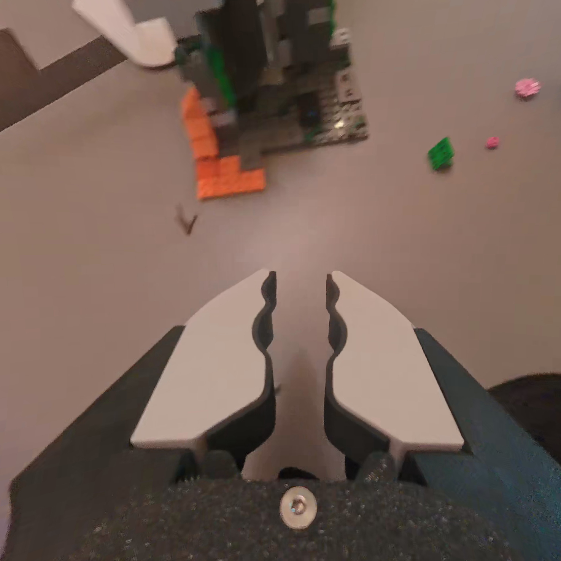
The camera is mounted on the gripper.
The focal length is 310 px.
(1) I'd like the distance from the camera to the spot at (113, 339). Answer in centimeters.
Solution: ~20.1 centimeters.
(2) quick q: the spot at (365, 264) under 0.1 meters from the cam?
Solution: No.
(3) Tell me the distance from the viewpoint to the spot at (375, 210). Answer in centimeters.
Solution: ~20.7 centimeters.
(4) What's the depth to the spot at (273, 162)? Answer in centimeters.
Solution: ~23.5 centimeters.
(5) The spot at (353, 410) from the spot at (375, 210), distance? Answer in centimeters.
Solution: ~16.7 centimeters.
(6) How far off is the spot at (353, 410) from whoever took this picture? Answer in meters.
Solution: ~0.067 meters.
